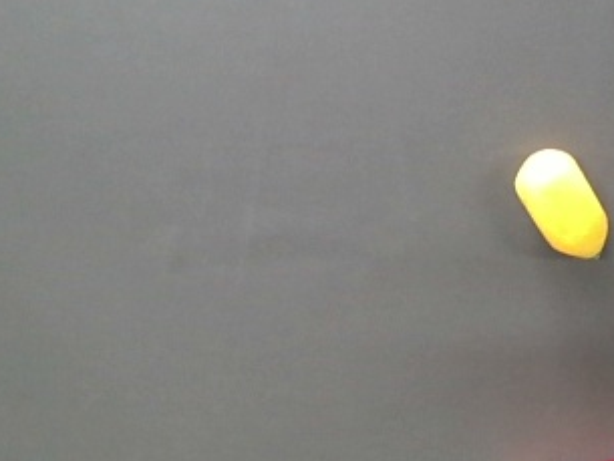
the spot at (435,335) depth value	59 cm
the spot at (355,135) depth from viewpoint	57 cm
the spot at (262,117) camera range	58 cm
